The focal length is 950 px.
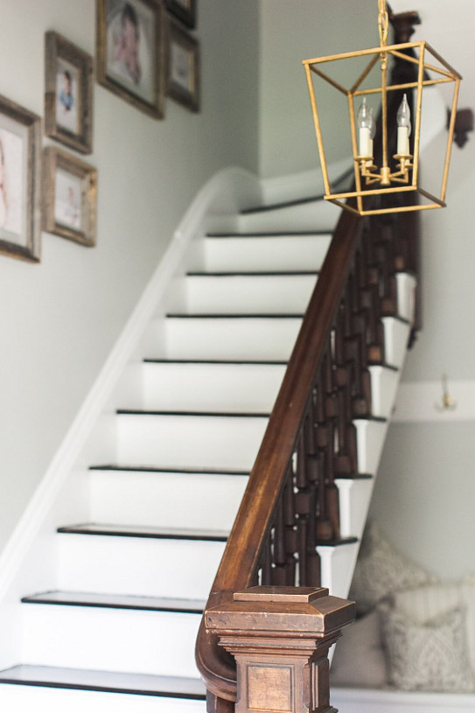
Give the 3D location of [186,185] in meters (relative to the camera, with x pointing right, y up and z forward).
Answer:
(-0.24, 0.80, 4.44)

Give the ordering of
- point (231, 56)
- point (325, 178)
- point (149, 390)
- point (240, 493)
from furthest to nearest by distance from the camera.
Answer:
point (231, 56) > point (149, 390) > point (240, 493) > point (325, 178)

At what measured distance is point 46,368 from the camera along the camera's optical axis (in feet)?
10.4

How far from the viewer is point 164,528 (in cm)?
329

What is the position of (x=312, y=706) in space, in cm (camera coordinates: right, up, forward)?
(14, -65, 178)

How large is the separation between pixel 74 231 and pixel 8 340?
0.58 metres

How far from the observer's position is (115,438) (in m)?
3.64

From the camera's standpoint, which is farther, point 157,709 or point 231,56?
point 231,56

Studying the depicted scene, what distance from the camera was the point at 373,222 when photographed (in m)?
3.68

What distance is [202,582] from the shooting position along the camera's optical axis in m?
3.01

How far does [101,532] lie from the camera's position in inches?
123

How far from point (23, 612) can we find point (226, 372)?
1284mm

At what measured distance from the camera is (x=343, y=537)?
3.07 meters

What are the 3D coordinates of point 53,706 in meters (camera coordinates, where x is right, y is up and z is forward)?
(-0.51, -0.96, 2.63)

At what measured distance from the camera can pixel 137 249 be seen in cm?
392

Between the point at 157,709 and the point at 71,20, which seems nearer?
the point at 157,709

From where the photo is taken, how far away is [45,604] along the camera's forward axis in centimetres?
290

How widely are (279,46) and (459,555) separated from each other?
2.98m

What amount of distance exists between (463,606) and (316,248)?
1.82 metres

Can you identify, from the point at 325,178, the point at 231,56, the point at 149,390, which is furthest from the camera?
the point at 231,56

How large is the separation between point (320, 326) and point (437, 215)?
2.10 m

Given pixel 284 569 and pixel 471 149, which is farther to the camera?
pixel 471 149

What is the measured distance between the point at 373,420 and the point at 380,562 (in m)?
1.49
